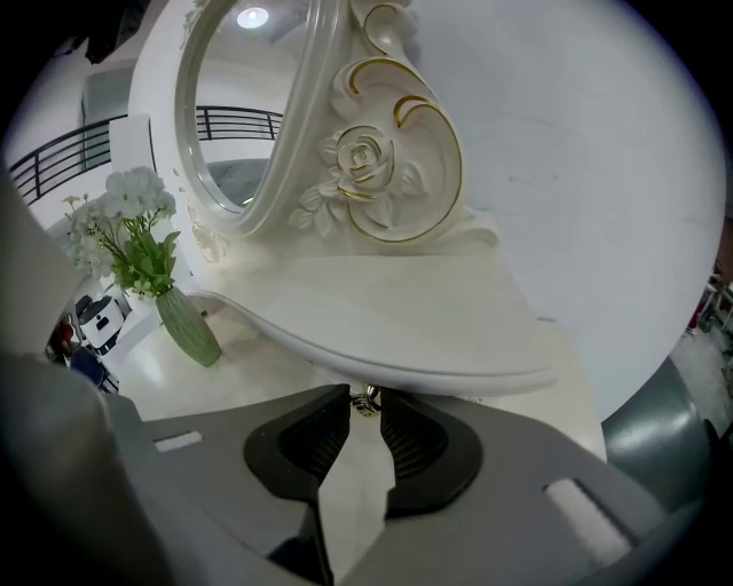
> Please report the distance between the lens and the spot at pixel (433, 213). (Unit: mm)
146 mm.
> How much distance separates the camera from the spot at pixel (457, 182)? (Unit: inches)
Maybe 4.9 in.
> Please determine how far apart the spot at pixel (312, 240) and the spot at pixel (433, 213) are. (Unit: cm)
Looks like 15.2 cm.
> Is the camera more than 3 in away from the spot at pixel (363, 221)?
yes
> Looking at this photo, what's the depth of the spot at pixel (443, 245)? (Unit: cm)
About 15.8 cm.
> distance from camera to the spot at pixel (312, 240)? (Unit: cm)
I'd estimate 21.7 cm.
